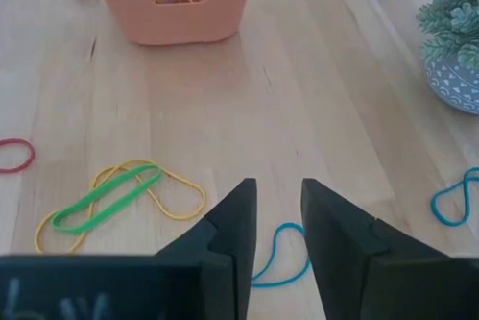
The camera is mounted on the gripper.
Still short of the orange bin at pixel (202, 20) after the jaws advance 50 centimeters straight ahead? Write 1 for yes and 0 for no.
0
What's the forward offset of the white patterned pot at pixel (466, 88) from the fingertips along the tool axis? Answer in a sentence.
For the fingertips to be even with the white patterned pot, the arm must advance 17.5 centimeters.
To center the white patterned pot on the gripper's axis, what sideways and vertical motion is required? Answer in a sentence.
Before approaching the white patterned pot, the arm must first move 17.7 centimeters right and 0.8 centimeters up.
The orange bin is the target. How far do I shift sideways and vertically to align? Answer in a sentence.
In the wrist camera view, aligning the jaws with the orange bin takes a move of 5.5 centimeters left and 6.4 centimeters up.
